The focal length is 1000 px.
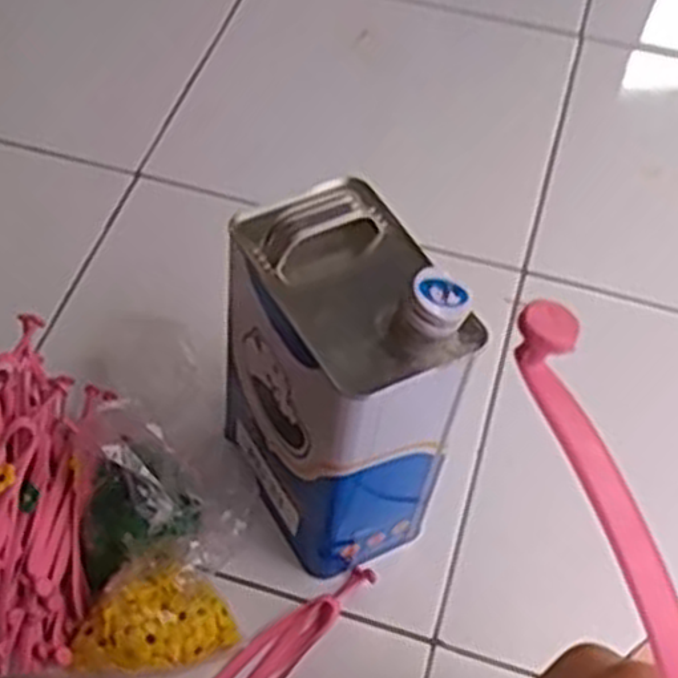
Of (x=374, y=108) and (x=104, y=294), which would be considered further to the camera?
(x=374, y=108)

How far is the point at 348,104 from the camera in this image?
1.198 metres

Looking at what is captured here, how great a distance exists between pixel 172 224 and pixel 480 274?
1.000 ft

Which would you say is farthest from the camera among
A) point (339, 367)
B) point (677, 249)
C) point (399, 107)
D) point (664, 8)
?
point (664, 8)

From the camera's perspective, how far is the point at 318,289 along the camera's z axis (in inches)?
25.92

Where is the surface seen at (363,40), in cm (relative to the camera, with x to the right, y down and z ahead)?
(2.5, -34.4, 120.7)

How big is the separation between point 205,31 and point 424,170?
12.10 inches

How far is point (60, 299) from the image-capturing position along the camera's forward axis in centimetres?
90.6

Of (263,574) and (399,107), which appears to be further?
(399,107)

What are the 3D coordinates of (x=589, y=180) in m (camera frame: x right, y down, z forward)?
(0.251, -0.158, 1.063)

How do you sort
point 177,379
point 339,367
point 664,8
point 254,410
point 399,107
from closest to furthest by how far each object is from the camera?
point 339,367 < point 254,410 < point 177,379 < point 399,107 < point 664,8

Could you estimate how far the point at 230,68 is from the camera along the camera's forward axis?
1.131 metres

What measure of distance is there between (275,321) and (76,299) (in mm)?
342

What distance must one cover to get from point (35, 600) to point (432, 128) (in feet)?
2.595

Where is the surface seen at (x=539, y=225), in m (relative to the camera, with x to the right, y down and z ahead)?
(0.193, -0.109, 1.015)

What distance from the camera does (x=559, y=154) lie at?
1.070 m

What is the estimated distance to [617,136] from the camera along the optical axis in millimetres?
1102

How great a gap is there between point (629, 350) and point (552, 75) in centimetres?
42.8

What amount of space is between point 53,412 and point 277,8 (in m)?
0.661

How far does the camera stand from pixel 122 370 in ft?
2.700

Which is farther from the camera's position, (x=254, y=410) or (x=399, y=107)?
(x=399, y=107)

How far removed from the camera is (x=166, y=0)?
117.3cm

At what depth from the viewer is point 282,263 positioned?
0.636 meters
